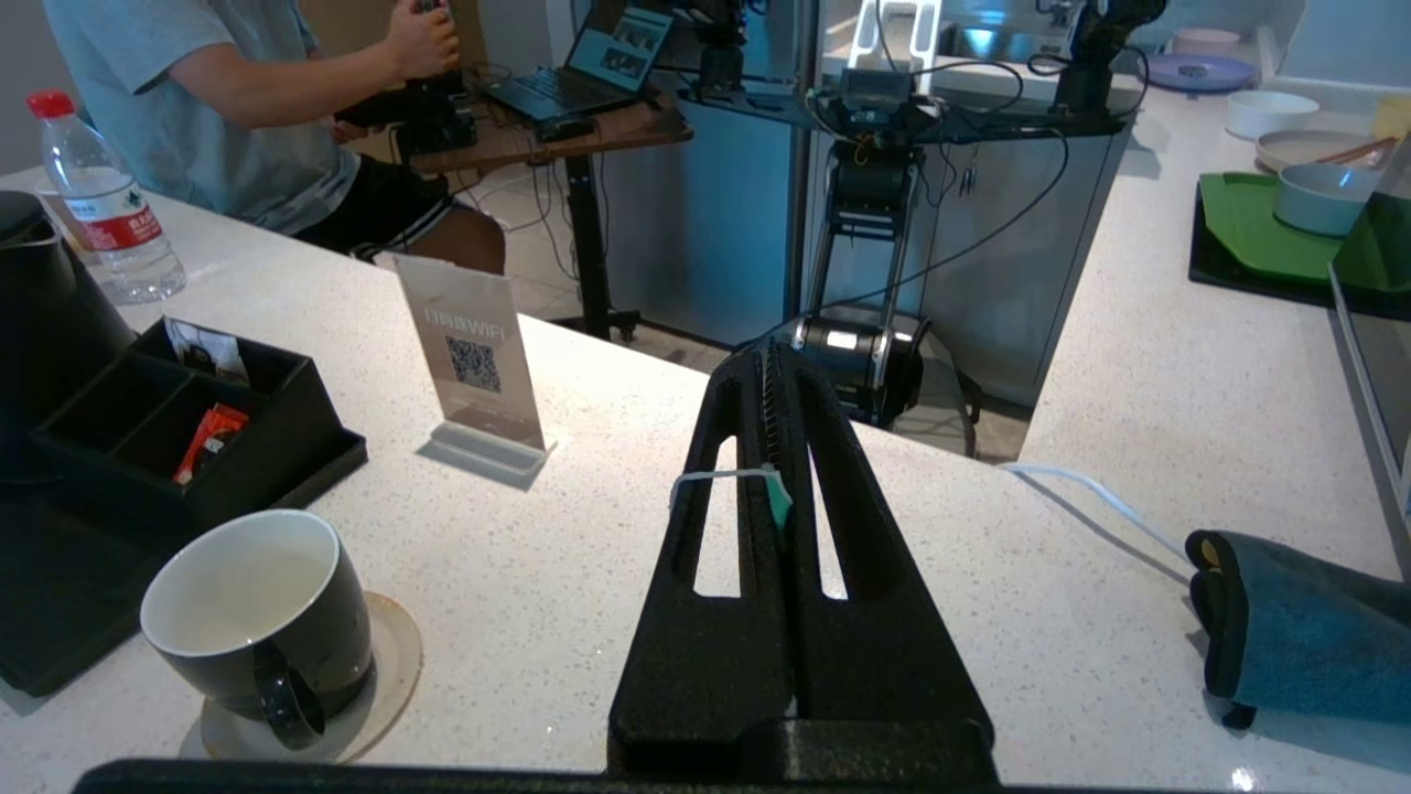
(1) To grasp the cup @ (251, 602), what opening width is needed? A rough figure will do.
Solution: 119mm.
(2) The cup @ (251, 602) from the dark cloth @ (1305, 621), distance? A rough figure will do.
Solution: 548mm.
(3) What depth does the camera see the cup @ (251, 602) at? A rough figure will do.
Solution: 371mm.
